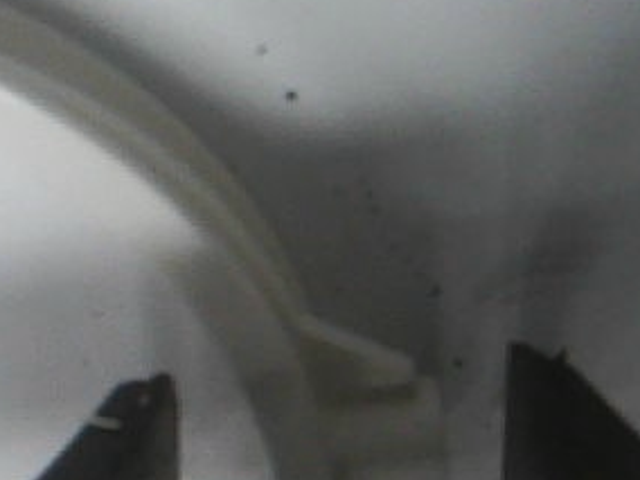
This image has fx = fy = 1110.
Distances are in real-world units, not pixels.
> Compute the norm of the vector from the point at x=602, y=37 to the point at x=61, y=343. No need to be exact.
70 mm
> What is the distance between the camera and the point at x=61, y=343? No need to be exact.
131 mm
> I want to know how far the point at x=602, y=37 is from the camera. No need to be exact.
119 mm
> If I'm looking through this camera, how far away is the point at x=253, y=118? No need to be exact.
120 mm
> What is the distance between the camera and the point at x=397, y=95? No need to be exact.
120 mm
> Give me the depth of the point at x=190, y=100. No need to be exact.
119 mm
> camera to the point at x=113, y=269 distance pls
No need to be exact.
127 mm
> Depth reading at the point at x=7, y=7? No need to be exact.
113 mm
